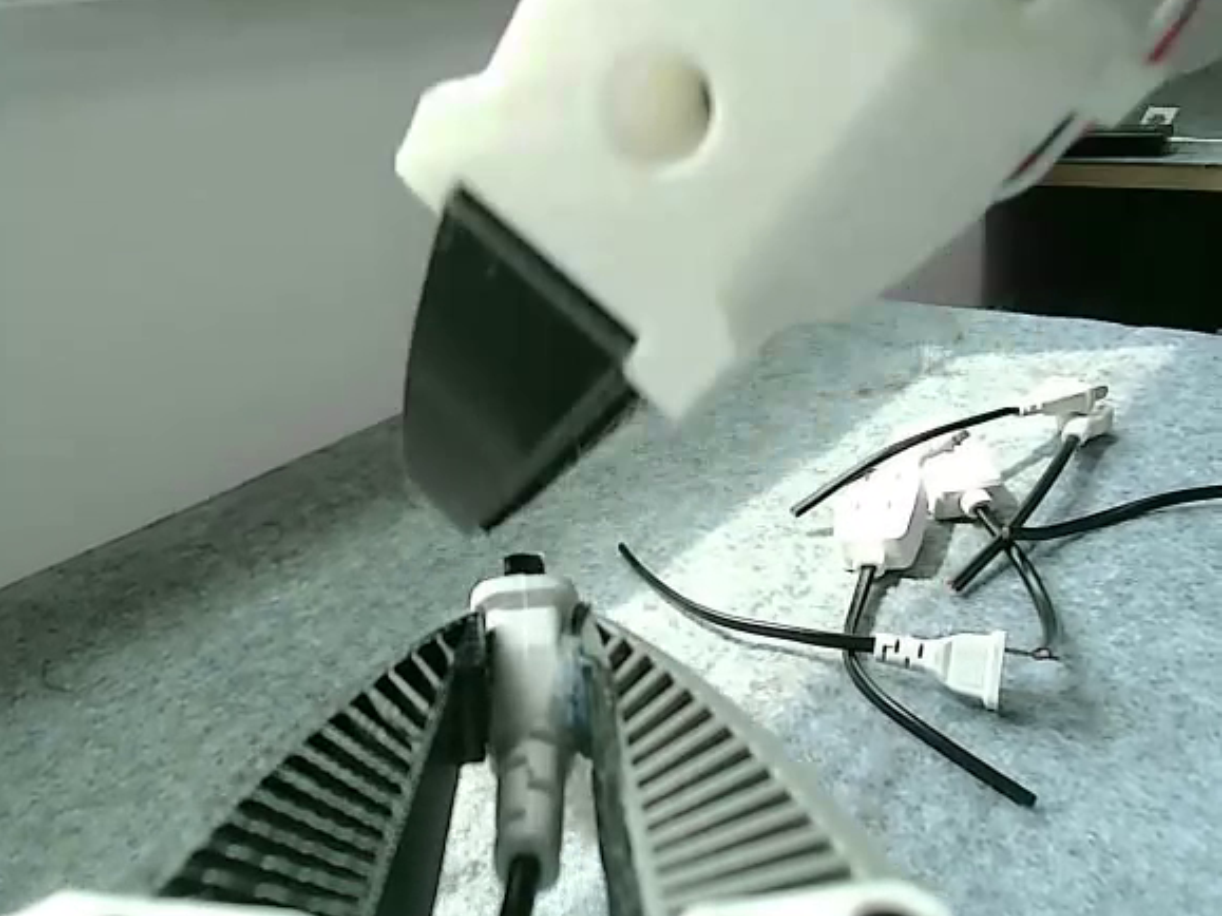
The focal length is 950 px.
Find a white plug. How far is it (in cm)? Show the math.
Pixel: (881, 511)
Opposite edges: (834, 514), (925, 514)
Size in the image = 925 − 834 = 91 px
Real size ≈ 3.4 cm
Depth = focal length × real size ÷ size in the image = 950 × 3.4 ÷ 91 = 35.5 cm
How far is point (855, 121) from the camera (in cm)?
8.5
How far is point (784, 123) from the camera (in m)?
0.088
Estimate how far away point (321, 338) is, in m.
0.533
